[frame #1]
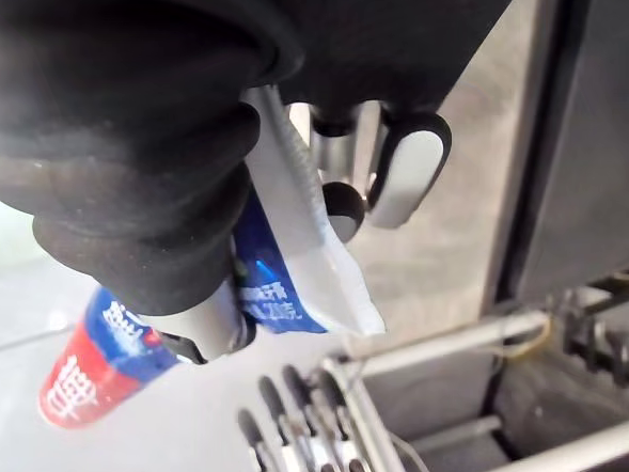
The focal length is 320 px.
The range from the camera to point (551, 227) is 0.263 meters.
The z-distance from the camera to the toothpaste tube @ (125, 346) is 0.096 meters.
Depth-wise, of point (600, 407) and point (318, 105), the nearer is point (318, 105).
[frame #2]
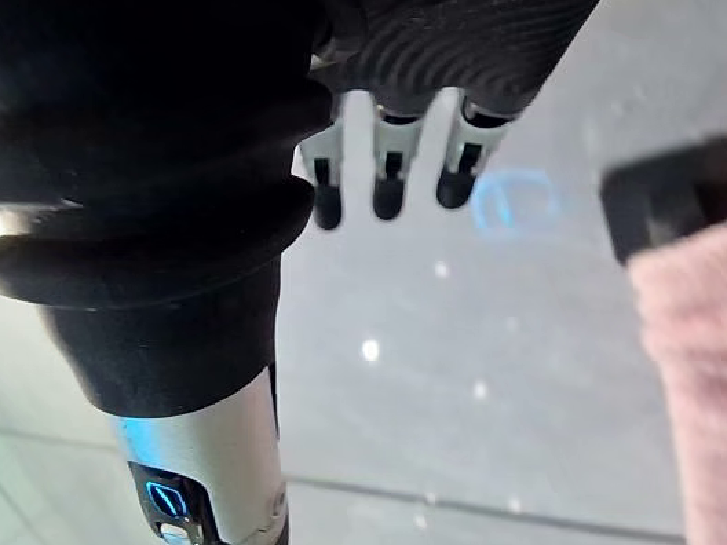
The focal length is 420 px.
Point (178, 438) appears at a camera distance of 0.070 meters.
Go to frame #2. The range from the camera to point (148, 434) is 0.070 meters.
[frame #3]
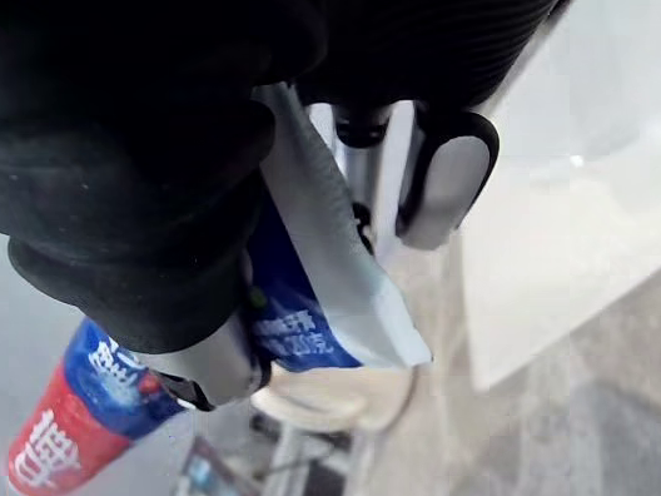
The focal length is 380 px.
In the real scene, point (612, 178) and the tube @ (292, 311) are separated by 0.342 meters, point to point.
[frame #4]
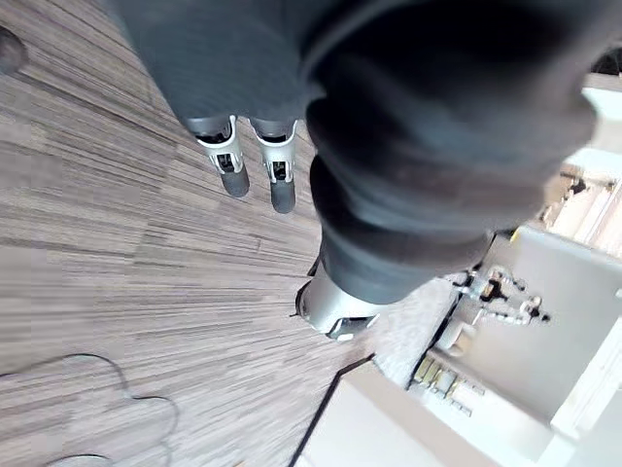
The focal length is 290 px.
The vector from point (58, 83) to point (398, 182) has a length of 0.652 meters.
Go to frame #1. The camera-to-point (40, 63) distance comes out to 0.030 meters.
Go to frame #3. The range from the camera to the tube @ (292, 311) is 0.094 meters.
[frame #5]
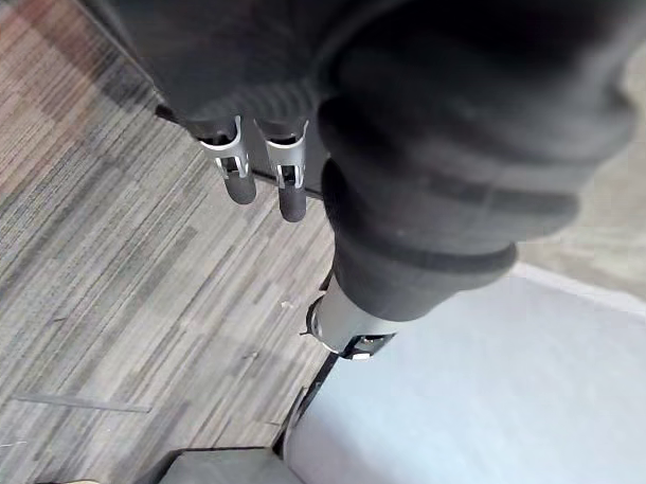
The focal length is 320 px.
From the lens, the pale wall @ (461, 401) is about 1.159 meters away.
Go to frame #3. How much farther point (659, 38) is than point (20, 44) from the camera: 0.245 meters.
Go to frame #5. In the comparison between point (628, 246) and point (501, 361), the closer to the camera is point (628, 246).
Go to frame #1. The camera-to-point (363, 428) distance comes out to 0.823 meters.
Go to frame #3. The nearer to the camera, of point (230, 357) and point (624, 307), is point (230, 357).
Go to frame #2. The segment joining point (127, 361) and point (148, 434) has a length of 0.017 meters.
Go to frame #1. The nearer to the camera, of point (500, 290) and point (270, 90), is point (270, 90).
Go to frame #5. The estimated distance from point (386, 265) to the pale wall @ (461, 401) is 1.316 meters.
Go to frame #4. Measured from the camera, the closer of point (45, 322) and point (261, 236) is point (45, 322).
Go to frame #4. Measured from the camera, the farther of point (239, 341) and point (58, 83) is point (239, 341).
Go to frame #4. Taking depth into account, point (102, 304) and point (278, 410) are 1.444 meters apart.
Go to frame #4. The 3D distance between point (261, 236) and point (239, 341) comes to 0.460 meters.
